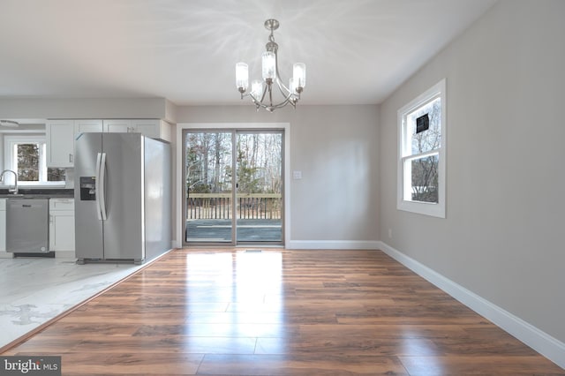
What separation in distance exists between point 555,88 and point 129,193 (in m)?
4.33

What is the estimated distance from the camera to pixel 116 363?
5.30 ft

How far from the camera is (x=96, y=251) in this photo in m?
3.71

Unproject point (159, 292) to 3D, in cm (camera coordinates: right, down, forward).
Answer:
(-124, 106, 273)

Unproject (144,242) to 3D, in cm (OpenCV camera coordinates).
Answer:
(-192, 75, 376)

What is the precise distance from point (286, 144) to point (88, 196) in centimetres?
300

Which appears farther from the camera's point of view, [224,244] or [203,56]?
[224,244]

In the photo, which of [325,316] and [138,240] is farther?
[138,240]

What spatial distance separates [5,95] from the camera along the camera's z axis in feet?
13.7

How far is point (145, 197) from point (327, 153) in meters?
2.90

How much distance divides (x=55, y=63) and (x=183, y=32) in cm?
178

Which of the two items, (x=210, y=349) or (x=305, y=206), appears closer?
(x=210, y=349)

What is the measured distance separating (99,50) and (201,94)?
149 cm

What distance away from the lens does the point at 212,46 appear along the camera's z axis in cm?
268

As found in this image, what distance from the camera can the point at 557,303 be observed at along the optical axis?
1618mm

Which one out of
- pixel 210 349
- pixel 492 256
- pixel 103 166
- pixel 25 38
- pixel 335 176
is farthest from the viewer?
pixel 335 176

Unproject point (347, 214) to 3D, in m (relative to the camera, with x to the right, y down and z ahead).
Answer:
(1.10, 0.46, 4.59)

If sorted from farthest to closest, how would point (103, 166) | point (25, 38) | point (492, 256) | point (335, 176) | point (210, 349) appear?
point (335, 176)
point (103, 166)
point (25, 38)
point (492, 256)
point (210, 349)

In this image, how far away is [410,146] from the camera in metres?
3.72

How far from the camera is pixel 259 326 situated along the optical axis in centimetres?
205

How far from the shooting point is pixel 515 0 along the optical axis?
190 cm

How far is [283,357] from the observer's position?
1.67 metres

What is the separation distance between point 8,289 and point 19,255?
1.67m
